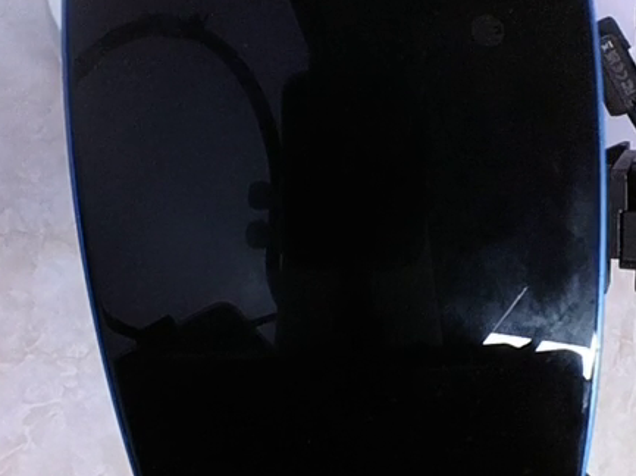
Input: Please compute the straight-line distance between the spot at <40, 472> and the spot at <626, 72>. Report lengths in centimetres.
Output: I get 34.7 centimetres.
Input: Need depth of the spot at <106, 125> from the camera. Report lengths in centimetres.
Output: Approximately 6.3 centimetres.
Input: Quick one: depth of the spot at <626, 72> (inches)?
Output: Close to 9.0 inches.
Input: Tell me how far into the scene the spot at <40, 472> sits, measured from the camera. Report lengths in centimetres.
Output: Close to 19.6 centimetres.
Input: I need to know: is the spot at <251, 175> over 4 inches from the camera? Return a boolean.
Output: False
